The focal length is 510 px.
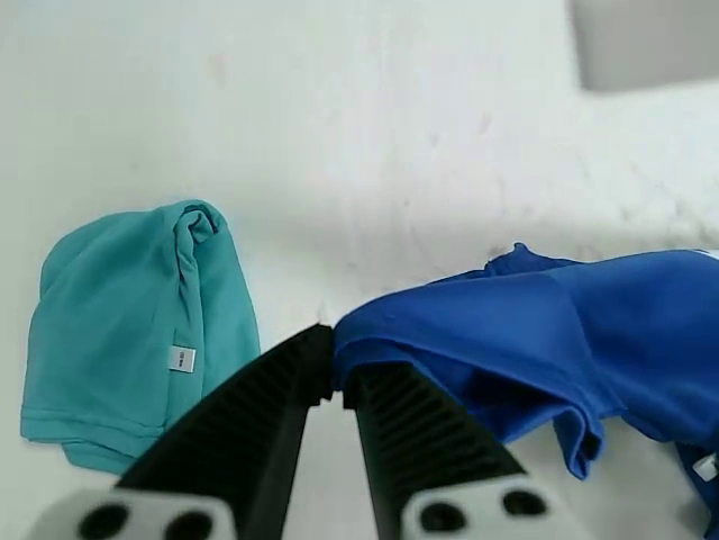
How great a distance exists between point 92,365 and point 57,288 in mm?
55

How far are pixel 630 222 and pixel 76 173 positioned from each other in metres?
0.347

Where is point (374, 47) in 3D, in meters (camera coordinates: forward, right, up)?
(0.312, 0.009, 0.136)

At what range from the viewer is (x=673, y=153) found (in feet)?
0.899

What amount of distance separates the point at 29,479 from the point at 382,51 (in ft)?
1.173

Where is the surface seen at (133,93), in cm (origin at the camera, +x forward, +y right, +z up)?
(34.2, -15.2, 11.8)

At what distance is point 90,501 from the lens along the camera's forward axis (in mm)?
73

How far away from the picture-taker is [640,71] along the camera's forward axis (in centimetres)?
28.1

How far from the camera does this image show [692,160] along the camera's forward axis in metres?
0.272

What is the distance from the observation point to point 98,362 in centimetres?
30.3

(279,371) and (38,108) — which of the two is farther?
(38,108)

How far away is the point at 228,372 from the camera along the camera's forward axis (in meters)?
0.301

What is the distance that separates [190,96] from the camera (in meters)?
0.333

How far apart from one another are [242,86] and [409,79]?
108mm

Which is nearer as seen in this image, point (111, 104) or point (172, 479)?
point (172, 479)

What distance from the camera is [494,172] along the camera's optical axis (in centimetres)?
29.1

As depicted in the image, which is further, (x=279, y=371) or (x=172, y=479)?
(x=279, y=371)

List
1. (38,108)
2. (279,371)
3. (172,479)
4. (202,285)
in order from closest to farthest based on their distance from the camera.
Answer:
(172,479) → (279,371) → (202,285) → (38,108)

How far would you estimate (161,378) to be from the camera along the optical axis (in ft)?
0.957

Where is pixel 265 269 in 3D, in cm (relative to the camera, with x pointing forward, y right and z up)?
(31.3, -5.8, 0.0)

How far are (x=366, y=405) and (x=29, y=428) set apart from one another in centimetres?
30.4

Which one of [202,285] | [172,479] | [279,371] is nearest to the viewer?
[172,479]

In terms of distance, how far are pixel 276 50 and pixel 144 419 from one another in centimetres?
23.8
